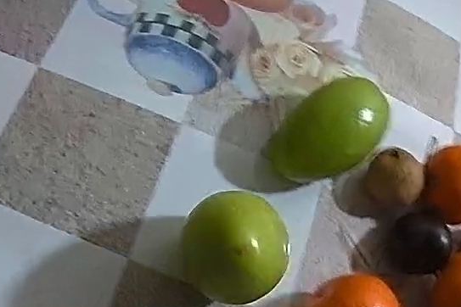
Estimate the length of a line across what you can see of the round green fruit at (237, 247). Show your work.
Actual size ≈ 3.5 cm
Endpoints: (182, 247), (288, 247)
Apparent size = 288 - 182 = 106 px
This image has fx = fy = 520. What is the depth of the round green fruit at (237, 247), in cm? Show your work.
Depth = focal length × actual size / apparent size = 520 × 3.5 / 106 = 17.2 cm
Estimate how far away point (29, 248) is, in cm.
18.8
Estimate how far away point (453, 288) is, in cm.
19.4
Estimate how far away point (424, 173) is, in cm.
21.6
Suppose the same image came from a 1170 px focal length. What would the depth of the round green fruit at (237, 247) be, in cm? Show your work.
Depth = focal length × actual size / apparent size = 1170 × 3.5 / 106 = 38.6 cm
